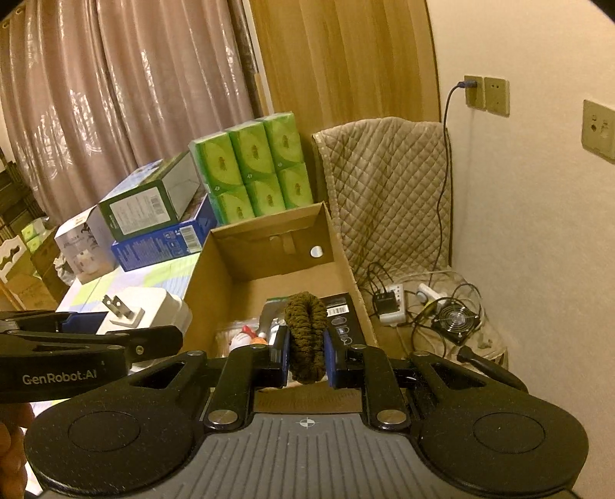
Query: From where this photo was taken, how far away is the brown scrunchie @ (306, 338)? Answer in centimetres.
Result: approximately 12.5 centimetres
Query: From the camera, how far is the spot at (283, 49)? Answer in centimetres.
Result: approximately 58.8 centimetres
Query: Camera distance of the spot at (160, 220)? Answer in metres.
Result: approximately 0.631 metres
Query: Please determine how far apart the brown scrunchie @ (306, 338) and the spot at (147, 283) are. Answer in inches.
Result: approximately 25.3 inches
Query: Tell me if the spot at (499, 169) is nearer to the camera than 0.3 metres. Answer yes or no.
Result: no
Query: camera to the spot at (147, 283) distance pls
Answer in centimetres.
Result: approximately 63.3 centimetres
